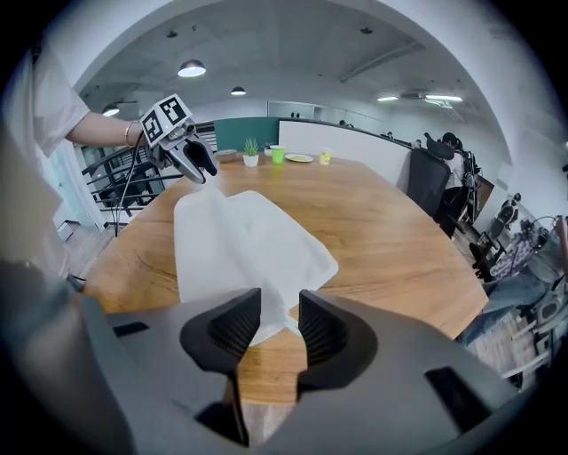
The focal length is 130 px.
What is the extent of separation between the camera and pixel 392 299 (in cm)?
15.9

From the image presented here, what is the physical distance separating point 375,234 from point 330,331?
280 millimetres

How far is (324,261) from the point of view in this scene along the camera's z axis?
0.210 m

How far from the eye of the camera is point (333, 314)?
6.6cm

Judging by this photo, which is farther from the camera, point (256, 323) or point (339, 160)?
point (339, 160)

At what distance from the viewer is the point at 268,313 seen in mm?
150

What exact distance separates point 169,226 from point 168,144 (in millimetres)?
180

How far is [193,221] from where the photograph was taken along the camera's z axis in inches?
10.03

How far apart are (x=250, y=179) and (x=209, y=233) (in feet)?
0.906

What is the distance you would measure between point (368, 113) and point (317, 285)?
6.643 metres

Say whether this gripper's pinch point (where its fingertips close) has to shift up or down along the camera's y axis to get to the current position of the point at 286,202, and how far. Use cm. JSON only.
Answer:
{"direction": "up", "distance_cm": 11.2}

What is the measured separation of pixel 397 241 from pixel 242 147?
0.982 meters

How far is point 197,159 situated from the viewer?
10.97 inches

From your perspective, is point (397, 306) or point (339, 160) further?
point (339, 160)

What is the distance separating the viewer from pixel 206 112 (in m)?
3.977

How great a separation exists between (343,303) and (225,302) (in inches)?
3.01

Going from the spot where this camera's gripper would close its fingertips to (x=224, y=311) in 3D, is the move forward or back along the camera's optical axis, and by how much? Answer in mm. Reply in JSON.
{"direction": "back", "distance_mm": 43}

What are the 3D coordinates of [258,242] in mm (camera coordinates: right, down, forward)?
(-43, 32, 235)

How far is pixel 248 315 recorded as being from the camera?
0.276 feet

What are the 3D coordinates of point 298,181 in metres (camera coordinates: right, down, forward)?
(0.056, -0.151, 0.457)

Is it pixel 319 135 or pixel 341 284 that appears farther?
pixel 319 135

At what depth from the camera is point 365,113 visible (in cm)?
381.6

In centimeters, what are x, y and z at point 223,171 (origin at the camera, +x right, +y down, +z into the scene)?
(-25.1, -22.2, 51.6)

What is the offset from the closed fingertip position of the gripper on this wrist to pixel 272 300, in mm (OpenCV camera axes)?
(-6, 47, 54)

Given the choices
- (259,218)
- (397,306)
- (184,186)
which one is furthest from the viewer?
(184,186)

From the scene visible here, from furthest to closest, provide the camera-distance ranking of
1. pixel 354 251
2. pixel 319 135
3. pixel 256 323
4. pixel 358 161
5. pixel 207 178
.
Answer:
1. pixel 358 161
2. pixel 319 135
3. pixel 207 178
4. pixel 354 251
5. pixel 256 323

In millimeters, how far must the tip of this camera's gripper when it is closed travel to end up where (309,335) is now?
49
